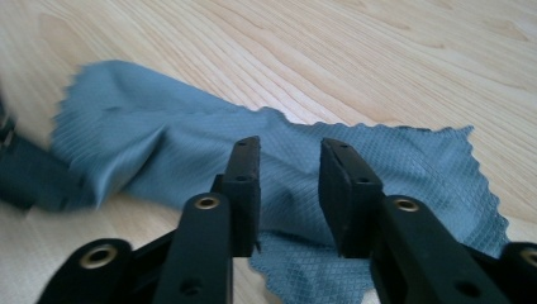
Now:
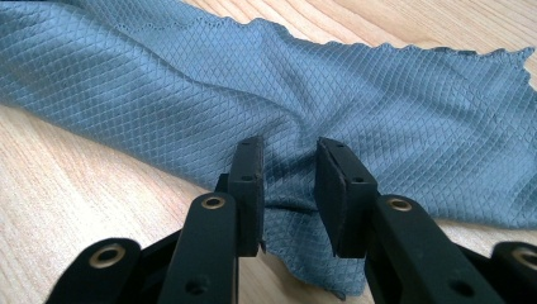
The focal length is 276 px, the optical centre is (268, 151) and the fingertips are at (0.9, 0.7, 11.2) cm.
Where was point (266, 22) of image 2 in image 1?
[270, 109]
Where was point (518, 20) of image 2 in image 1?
[462, 104]
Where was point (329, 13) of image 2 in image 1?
[316, 98]
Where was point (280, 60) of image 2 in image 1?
[281, 136]
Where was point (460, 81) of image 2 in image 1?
[417, 153]
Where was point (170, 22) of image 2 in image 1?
[198, 108]
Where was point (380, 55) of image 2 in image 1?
[356, 132]
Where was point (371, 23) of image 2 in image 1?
[349, 106]
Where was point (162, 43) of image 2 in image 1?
[189, 125]
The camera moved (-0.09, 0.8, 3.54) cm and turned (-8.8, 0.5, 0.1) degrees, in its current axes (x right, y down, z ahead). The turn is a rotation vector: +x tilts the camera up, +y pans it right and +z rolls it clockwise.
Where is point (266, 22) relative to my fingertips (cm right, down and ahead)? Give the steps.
In image 1: (270, 109)
Lens distortion: small
With the camera's turn undone = (270, 109) rotated by (8.8, -0.5, -0.1) degrees = (268, 64)
Disparity in y = 64 - 22 = 42 px
Pixels from centre = 64 - 151 = -87 px
Depth = (focal length * move down - pixels from centre * move ahead) / disparity = (276 * 0.8 - (-87) * 3.54) / 42 = (220.8 - (-307.98)) / 42 = 528.78 / 42 = 12.6 cm
Right of the camera = (x - centre x) * depth / focal length = (266 - 268) * 12.6 / 276 = -0.1 cm
Down from the camera = (y - centre y) * depth / focal length = (22 - 151) * 12.6 / 276 = -5.9 cm
Offset = (right, down, depth) - fingertips = (-0.1, -5.9, 12.6) - (0.9, 0.7, 11.2) = (-1.0, -6.6, 1.4) cm
Between the fingers? no
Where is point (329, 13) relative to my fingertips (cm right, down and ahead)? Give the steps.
In image 1: (316, 98)
Lens distortion: small
With the camera's turn undone = (316, 98) rotated by (8.8, -0.5, -0.1) degrees = (315, 52)
Disparity in y = 52 - 13 = 39 px
Pixels from centre = 52 - 151 = -99 px
Depth = (focal length * move down - pixels from centre * move ahead) / disparity = (276 * 0.8 - (-99) * 3.54) / 39 = (220.8 - (-350.46)) / 39 = 571.26 / 39 = 14.6 cm
Right of the camera = (x - centre x) * depth / focal length = (329 - 268) * 14.6 / 276 = 3.2 cm
Down from the camera = (y - centre y) * depth / focal length = (13 - 151) * 14.6 / 276 = -7.3 cm
Offset = (right, down, depth) - fingertips = (3.2, -7.3, 14.6) - (0.9, 0.7, 11.2) = (2.3, -8.0, 3.4) cm
Between the fingers? no
